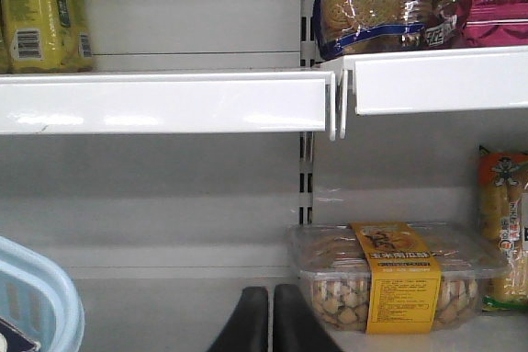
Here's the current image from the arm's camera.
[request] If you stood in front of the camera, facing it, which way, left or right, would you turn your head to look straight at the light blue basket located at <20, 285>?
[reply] right
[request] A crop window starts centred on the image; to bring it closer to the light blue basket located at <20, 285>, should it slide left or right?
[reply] left
